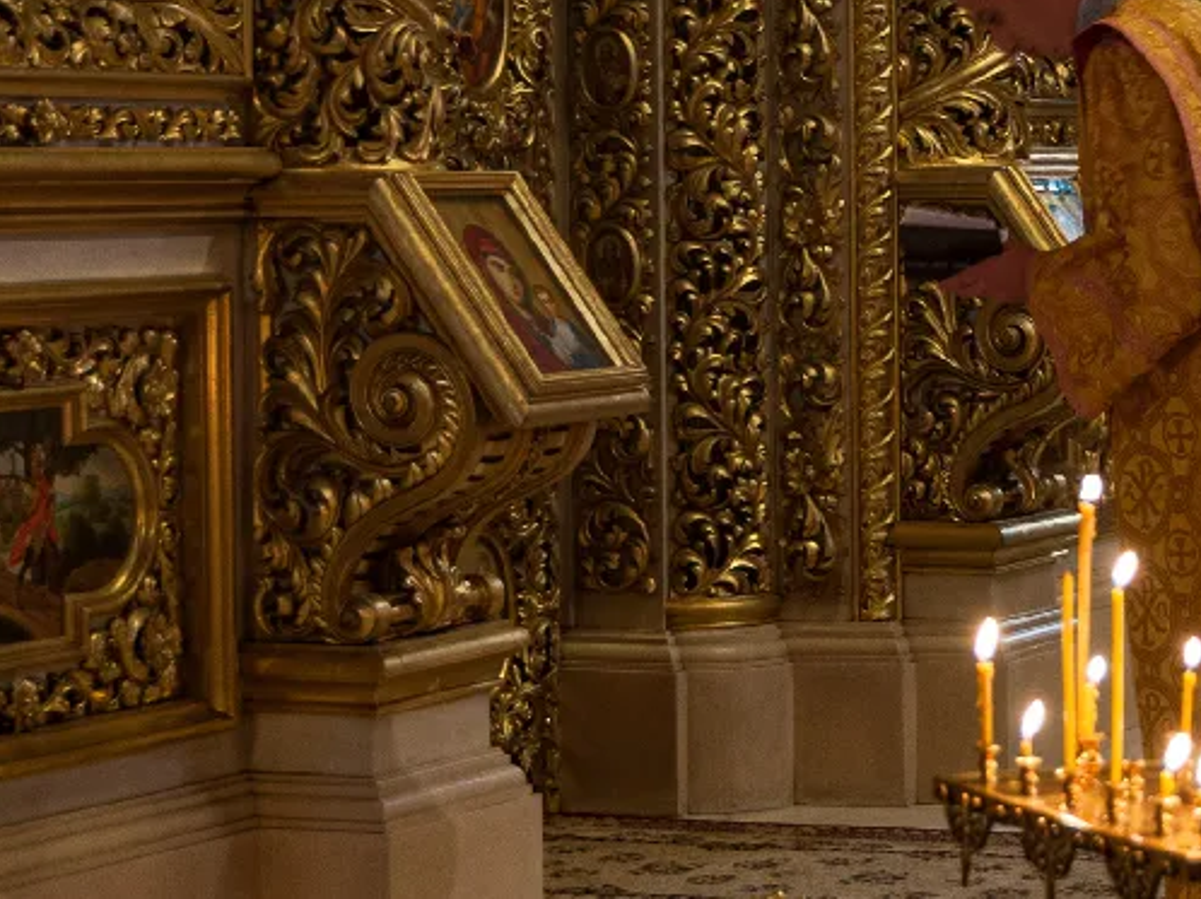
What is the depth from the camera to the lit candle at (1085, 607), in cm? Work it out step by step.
Edges: (1091, 474), (1083, 742)
Real size across the line of sight ≈ 26.2 cm
Size in the image = √((1091 - 1083)² + (742 - 474)²) = 268 px
Focal length ≈ 3580 px
Depth = focal length · real size / size in the image = 3580 · 26.2 / 268 = 350.0 cm
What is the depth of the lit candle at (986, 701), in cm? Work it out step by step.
Edges: (988, 617), (985, 785)
Real size across the line of sight ≈ 15.7 cm
Size in the image = √((988 - 985)² + (785 - 617)²) = 168 px
Depth = focal length · real size / size in the image = 3580 · 15.7 / 168 = 334.6 cm
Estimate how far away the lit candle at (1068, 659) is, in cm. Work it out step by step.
Edges: (1068, 572), (1071, 772)
Real size across the line of sight ≈ 19.1 cm
Size in the image = √((1071 - 1068)² + (772 - 572)²) = 200 px
Depth = focal length · real size / size in the image = 3580 · 19.1 / 200 = 341.9 cm
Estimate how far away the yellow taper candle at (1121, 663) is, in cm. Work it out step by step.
Edges: (1126, 549), (1114, 778)
Real size across the line of sight ≈ 22.6 cm
Size in the image = √((1126 - 1114)² + (778 - 549)²) = 229 px
Depth = focal length · real size / size in the image = 3580 · 22.6 / 229 = 353.3 cm
